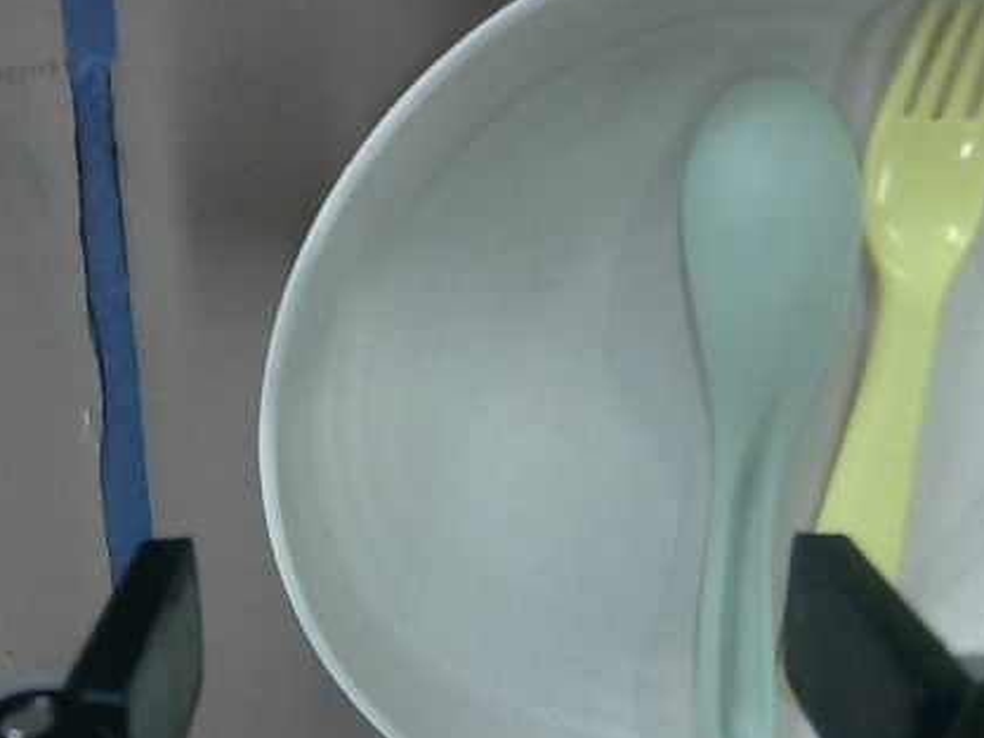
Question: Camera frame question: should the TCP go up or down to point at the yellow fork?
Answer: up

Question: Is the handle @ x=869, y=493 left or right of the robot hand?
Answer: right

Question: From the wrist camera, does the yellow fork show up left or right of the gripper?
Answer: right

